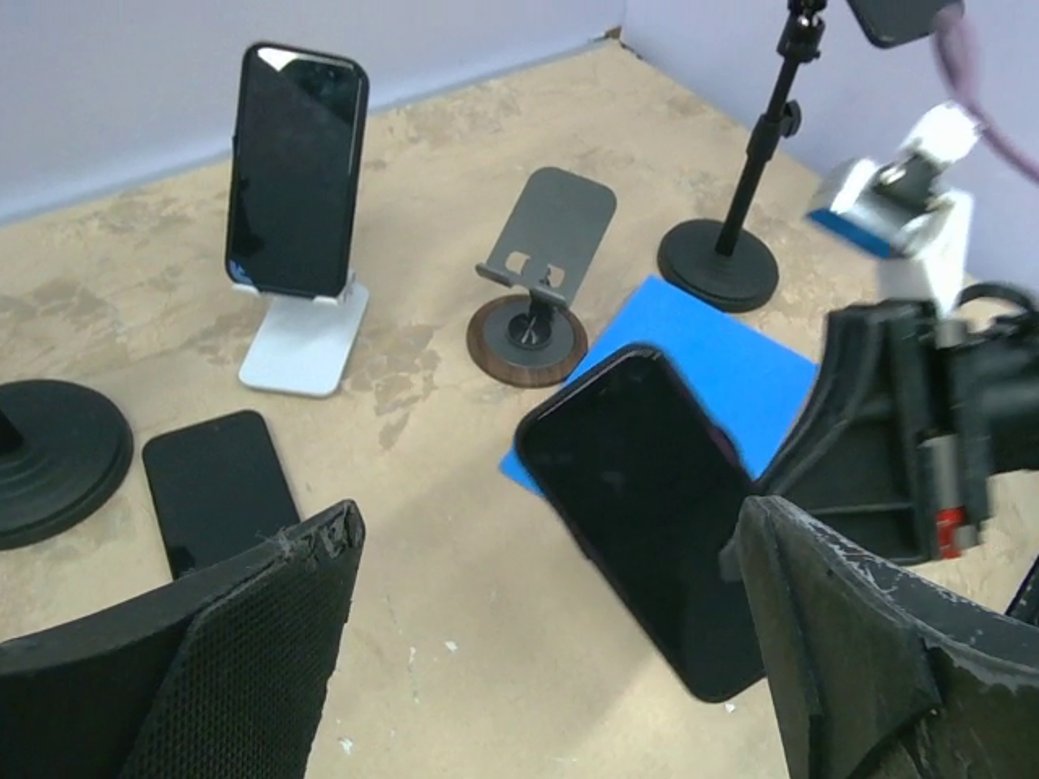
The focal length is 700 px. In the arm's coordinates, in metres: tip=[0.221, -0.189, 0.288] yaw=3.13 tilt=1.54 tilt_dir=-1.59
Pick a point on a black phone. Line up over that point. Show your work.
Black phone: pixel (306, 88)
Spot straight below the gripper: below the picture
Error right in the picture ≈ -0.157 m
Error up in the picture ≈ 0.344 m
Picture right, in the arm's axes = (cos(yaw), sin(yaw)) = (cos(3.13), sin(3.13)) = (-1.000, 0.012)
Picture up, in the arm's axes = (-sin(yaw), cos(yaw)) = (-0.012, -1.000)
Move = error right · picture right + error up · picture up = -0.157 · (-1.000, 0.012) + 0.344 · (-0.012, -1.000) = (0.153, -0.346) m
New position = tip + move = (0.221, -0.189) + (0.153, -0.346) = (0.374, -0.535) m
Length of the move = √(0.153² + (-0.346)²) = 0.378 m
Lined up before moving (within 0.02 m)? 0.378 ≥ 0.02, so no
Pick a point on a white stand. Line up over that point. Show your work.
White stand: pixel (306, 336)
Spot straight below the gripper: below the picture
Error right in the picture ≈ -0.162 m
Error up in the picture ≈ 0.281 m
Picture right, in the arm's axes = (cos(yaw), sin(yaw)) = (cos(3.13), sin(3.13)) = (-1.000, 0.012)
Picture up, in the arm's axes = (-sin(yaw), cos(yaw)) = (-0.012, -1.000)
Move = error right · picture right + error up · picture up = -0.162 · (-1.000, 0.012) + 0.281 · (-0.012, -1.000) = (0.159, -0.283) m
New position = tip + move = (0.221, -0.189) + (0.159, -0.283) = (0.380, -0.472) m
Length of the move = √(0.159² + (-0.283)²) = 0.325 m
Lined up before moving (within 0.02 m)? 0.325 ≥ 0.02, so no
